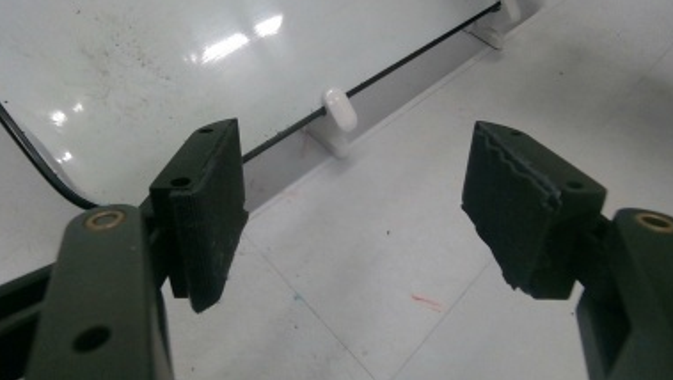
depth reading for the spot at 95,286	6.1cm.
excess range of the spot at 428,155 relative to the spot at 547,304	4.1cm.
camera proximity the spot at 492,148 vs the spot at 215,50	The spot at 492,148.
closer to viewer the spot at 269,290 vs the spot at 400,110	The spot at 269,290.
